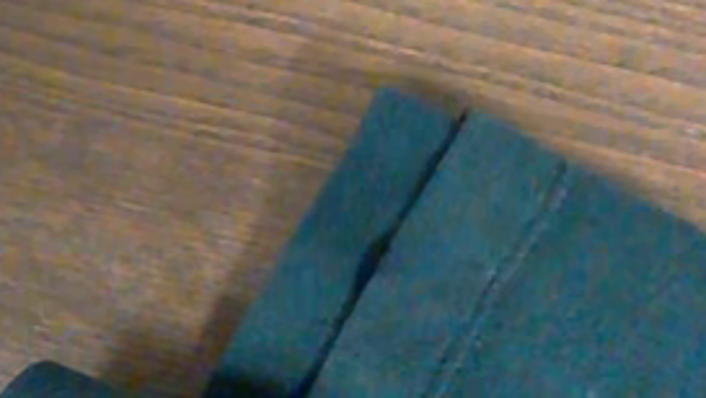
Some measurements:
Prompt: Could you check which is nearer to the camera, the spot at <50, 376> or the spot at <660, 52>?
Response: the spot at <50, 376>

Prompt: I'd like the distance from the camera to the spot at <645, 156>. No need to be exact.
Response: 183 mm

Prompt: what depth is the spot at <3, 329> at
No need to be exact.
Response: 169 mm

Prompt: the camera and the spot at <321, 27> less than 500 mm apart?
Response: yes

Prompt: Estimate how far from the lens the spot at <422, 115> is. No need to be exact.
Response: 169 mm

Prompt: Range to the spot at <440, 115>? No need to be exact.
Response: 169 mm

